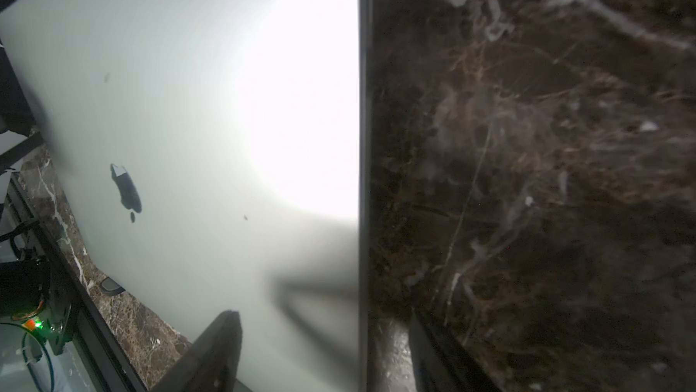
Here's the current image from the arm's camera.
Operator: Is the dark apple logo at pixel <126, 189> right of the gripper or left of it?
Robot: Left
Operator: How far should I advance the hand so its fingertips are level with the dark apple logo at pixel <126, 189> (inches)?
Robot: 3.0 inches
